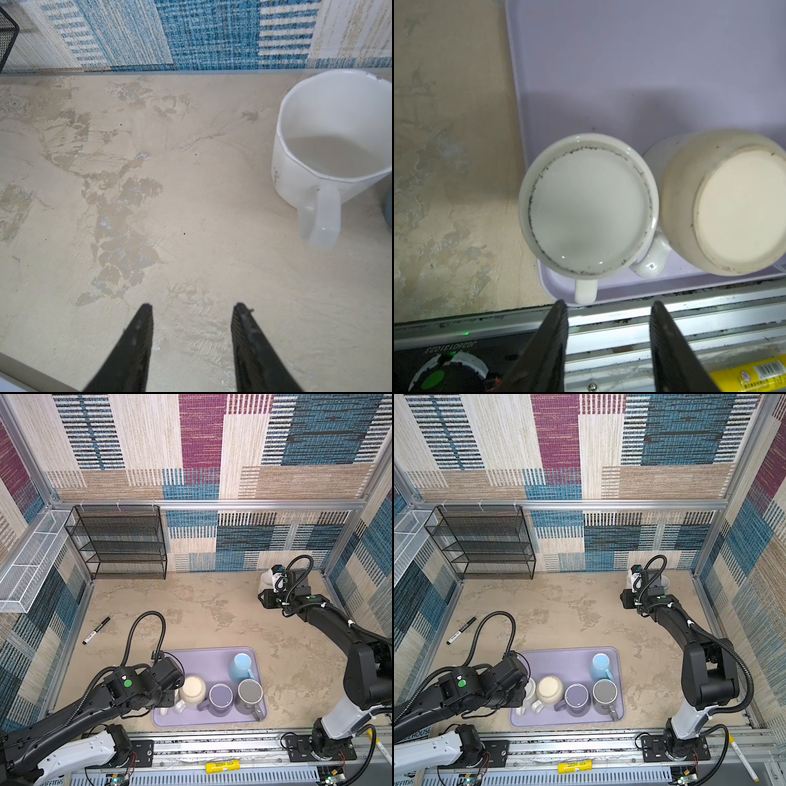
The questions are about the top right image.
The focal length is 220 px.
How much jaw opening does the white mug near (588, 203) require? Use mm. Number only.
80
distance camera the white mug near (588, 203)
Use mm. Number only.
123
